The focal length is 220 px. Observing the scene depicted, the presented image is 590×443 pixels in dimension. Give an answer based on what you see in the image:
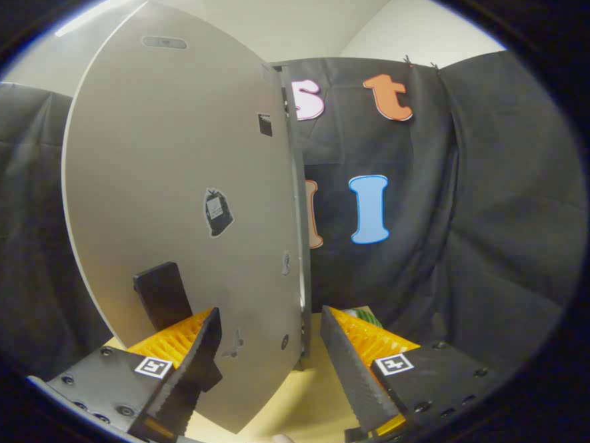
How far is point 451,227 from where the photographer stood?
2.664 ft

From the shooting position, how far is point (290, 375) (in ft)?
1.73

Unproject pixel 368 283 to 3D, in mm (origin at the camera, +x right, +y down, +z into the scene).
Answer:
(349, 331, 949)

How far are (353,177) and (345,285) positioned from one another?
0.55m

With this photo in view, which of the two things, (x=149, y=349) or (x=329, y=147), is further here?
(x=329, y=147)

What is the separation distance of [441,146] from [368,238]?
574 mm

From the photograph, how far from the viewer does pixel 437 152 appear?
0.74m

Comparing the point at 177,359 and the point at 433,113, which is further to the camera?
the point at 433,113

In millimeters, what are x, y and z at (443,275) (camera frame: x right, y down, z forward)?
(740, 297, 868)

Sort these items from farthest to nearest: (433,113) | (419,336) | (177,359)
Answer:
(419,336) > (433,113) > (177,359)

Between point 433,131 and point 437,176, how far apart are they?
229mm

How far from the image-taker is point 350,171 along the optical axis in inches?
32.73

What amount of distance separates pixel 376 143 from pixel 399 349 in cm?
87.8

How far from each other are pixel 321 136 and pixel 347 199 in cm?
30.8

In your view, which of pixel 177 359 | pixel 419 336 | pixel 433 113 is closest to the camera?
pixel 177 359

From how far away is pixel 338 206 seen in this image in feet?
2.85

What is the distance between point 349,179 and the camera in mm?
840

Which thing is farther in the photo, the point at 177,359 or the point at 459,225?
the point at 459,225

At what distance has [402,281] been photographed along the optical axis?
0.93 metres

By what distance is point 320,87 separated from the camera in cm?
76.8

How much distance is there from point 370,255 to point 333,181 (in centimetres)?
39.9

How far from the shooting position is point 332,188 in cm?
85.4

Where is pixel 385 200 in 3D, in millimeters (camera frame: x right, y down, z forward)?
(371, -99, 843)
